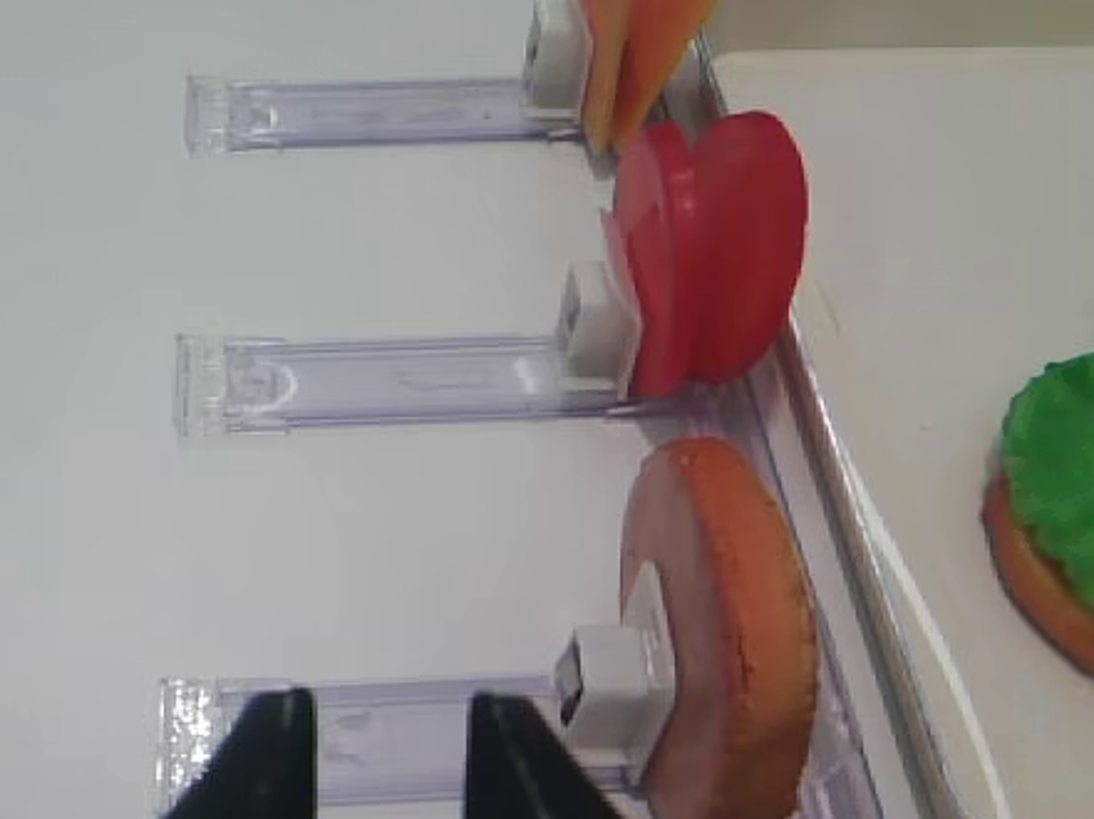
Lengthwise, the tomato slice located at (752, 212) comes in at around 8 cm.
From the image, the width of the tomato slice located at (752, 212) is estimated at 3 cm.
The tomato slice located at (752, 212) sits 35 cm from the camera.
